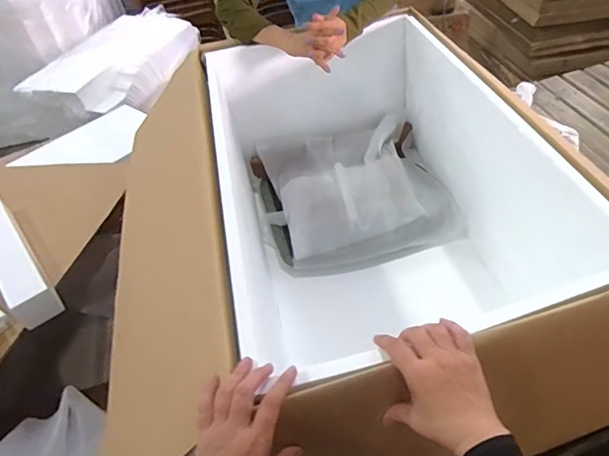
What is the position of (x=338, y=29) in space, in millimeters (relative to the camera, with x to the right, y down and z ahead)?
(85, -468, 1081)

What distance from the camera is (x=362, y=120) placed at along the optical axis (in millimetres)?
1386

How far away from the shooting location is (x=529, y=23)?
221.0 centimetres

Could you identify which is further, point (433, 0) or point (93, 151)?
point (433, 0)

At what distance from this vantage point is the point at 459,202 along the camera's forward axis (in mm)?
1203

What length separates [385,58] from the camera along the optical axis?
4.186 feet

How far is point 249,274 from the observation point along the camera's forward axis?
103.7 centimetres

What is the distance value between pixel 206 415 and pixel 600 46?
259.6 cm

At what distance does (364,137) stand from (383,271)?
0.432 meters

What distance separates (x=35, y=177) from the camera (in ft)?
4.284

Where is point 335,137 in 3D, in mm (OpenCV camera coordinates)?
(101, -270, 1376)

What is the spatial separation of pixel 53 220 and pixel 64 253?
8.7cm

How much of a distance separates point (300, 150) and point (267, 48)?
0.297 meters

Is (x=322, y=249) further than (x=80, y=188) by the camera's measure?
No

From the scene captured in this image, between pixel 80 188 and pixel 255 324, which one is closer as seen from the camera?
pixel 255 324

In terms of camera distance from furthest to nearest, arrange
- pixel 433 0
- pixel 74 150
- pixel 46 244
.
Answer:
pixel 433 0 > pixel 74 150 > pixel 46 244

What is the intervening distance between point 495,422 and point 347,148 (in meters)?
1.002

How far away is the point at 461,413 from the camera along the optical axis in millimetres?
464

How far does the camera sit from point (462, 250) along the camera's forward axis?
3.809 feet

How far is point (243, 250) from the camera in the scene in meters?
1.093

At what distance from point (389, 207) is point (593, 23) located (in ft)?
6.274

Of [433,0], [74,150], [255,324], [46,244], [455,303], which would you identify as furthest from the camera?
[433,0]

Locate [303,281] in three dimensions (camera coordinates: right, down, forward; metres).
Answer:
(0.006, 0.131, 1.184)
